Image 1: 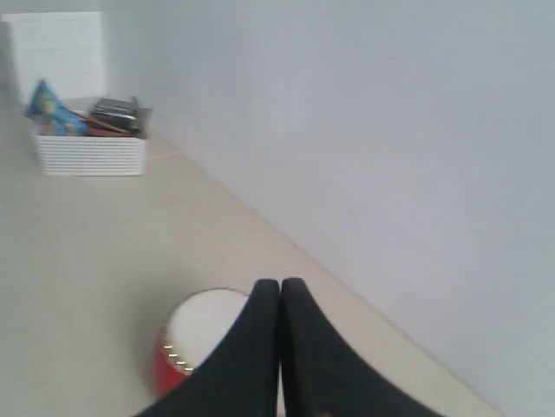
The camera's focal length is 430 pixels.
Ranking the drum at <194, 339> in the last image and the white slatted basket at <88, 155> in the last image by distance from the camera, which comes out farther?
the white slatted basket

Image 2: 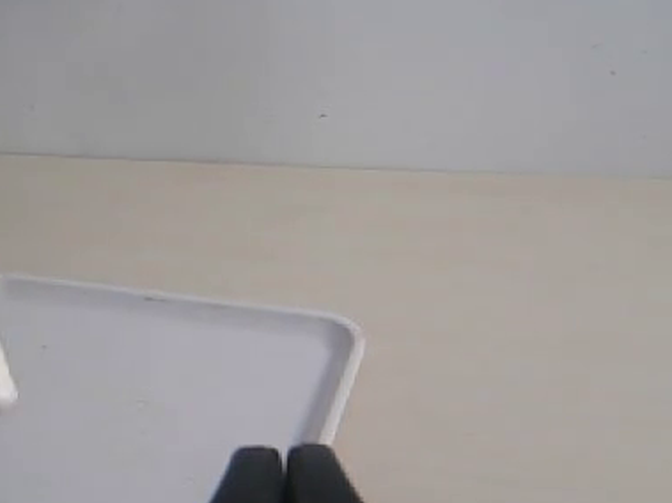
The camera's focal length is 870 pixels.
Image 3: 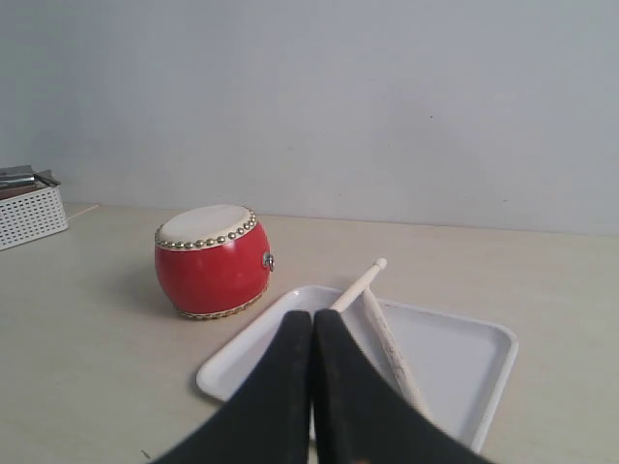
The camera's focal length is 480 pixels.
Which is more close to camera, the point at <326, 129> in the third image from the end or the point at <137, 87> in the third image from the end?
the point at <326, 129> in the third image from the end

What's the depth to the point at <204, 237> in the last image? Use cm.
50.4 centimeters

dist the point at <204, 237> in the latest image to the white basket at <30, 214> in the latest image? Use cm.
54.7 centimeters

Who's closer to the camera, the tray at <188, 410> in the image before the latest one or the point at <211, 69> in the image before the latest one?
the tray at <188, 410> in the image before the latest one

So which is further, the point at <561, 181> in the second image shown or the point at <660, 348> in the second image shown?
the point at <561, 181> in the second image shown

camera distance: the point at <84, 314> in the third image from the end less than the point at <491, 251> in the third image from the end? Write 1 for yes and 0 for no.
0

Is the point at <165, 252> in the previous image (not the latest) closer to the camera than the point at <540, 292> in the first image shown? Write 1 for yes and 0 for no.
0

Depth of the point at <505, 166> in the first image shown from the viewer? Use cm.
43.1 centimeters

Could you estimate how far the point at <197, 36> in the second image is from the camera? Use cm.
64.7 centimeters

